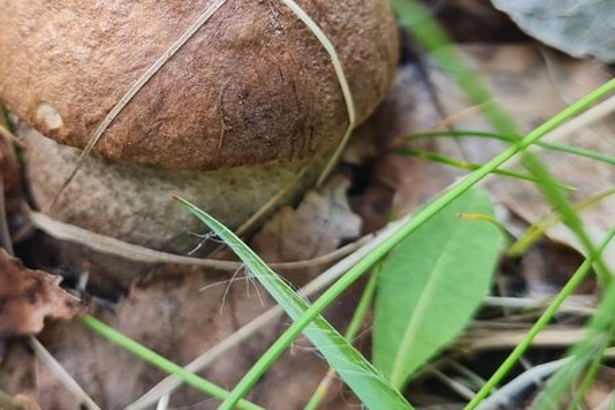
Grasp planning: width of the green leaf seen at column 433, row 285 (centimetres)?
1.5cm

